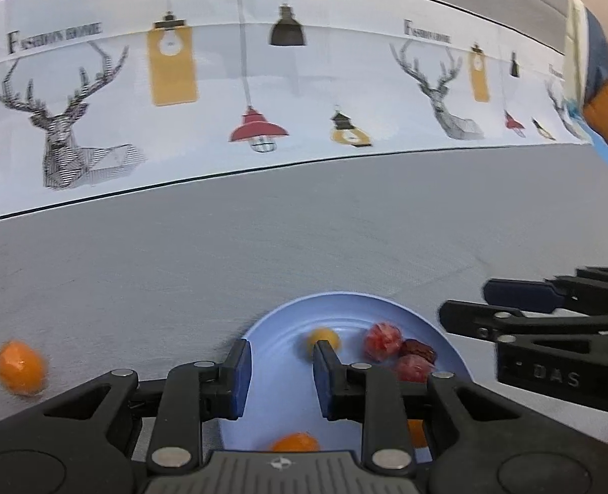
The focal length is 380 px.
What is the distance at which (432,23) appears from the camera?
59.3 cm

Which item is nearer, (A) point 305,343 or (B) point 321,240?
(A) point 305,343

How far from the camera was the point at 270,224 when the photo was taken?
38.5cm

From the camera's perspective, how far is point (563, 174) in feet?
2.191

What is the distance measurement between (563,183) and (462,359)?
0.583m

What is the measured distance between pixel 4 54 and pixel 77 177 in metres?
0.209

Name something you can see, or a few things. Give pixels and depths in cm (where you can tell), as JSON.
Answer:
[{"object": "light blue plate", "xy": [345, 298], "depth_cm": 30.7}, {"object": "small yellow fruit", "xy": [323, 337]}]

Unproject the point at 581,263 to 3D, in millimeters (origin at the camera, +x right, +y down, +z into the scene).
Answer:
(423, 22, 456)

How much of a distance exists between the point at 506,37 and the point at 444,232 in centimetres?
64.0

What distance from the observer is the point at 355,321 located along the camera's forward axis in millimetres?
308

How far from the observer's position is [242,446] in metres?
0.219

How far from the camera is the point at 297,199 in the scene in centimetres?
42.0

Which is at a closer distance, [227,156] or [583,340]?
[583,340]

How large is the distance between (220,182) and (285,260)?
0.129 m

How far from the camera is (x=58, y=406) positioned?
68 millimetres

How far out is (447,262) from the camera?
1.308 ft

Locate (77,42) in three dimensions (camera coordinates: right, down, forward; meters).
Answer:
(-0.285, -0.266, 0.361)

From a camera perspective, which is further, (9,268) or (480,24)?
(480,24)
